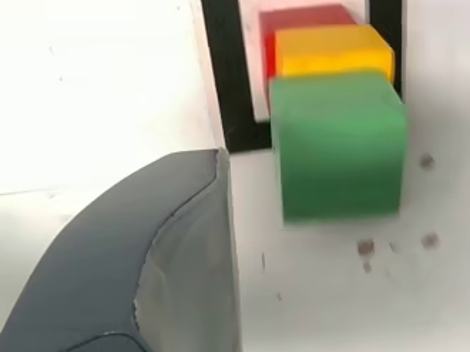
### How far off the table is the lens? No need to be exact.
28 centimetres

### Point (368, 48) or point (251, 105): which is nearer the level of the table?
point (251, 105)

